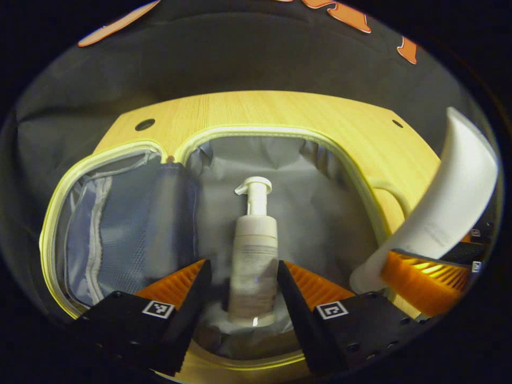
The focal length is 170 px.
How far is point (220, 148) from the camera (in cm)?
24.0
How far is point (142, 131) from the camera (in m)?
0.351
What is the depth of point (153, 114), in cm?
39.1
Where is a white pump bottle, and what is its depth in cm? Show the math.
Location: (255, 243)
Opposite edges: (233, 250), (277, 253)
Span in pixels = sqrt((277 - 233)**2 + (253 - 250)**2) = 44 px
True span ~ 4.0 cm
Distance = focal length * true span / span in pixels = 170 * 4.0 / 44 = 15.5 cm
